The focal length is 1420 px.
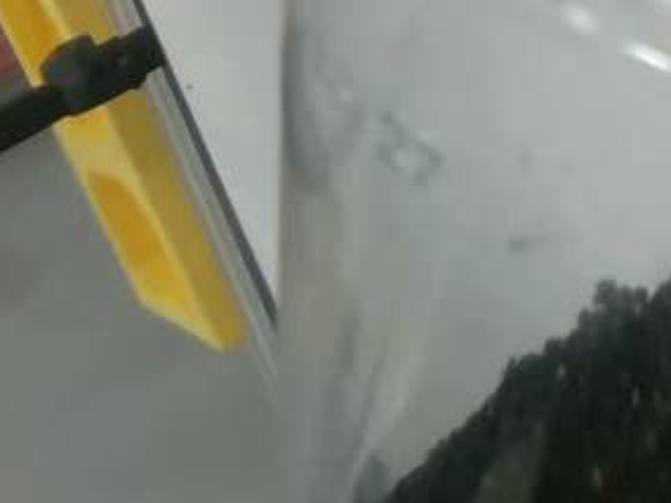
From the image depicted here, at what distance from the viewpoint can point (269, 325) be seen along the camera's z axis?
93.6 centimetres

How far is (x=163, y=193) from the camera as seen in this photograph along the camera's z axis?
93.1 cm

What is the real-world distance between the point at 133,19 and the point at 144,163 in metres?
0.105

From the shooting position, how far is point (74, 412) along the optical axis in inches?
52.88

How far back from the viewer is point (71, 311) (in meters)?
1.499

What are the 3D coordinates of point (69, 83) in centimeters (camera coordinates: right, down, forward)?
(-13.8, -8.7, 74.0)

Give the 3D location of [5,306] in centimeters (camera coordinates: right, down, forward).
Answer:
(-36.3, 6.0, 155.2)

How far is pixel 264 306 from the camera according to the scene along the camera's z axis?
3.038 ft

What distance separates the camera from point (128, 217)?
1027 mm

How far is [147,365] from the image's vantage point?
1.373 metres

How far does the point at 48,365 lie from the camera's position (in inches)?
56.21

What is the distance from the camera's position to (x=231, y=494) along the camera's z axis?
117.2 centimetres

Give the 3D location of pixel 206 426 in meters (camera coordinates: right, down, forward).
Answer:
(-0.116, 0.157, 1.264)
